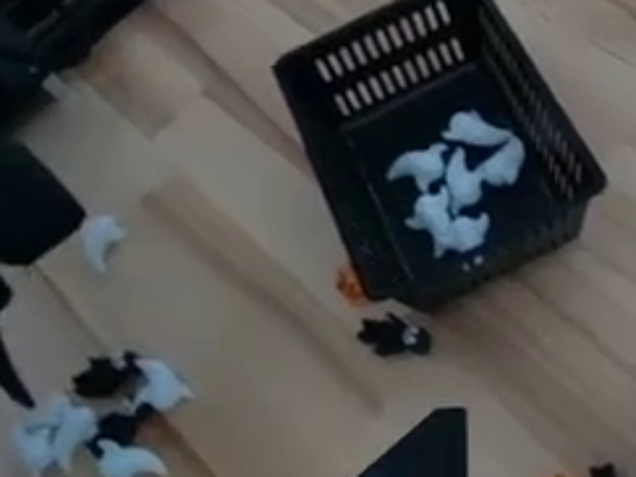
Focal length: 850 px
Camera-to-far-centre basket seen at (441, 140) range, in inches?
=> 17.8in.
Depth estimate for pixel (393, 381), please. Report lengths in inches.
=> 15.7in.
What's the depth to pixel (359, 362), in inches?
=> 16.1in.
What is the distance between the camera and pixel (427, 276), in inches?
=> 14.8in.
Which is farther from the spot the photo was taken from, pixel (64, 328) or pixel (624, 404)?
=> Pixel (64, 328).
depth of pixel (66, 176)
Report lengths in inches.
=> 21.5in.
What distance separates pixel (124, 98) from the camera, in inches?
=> 22.1in.
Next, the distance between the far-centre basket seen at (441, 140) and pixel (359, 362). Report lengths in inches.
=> 5.0in.
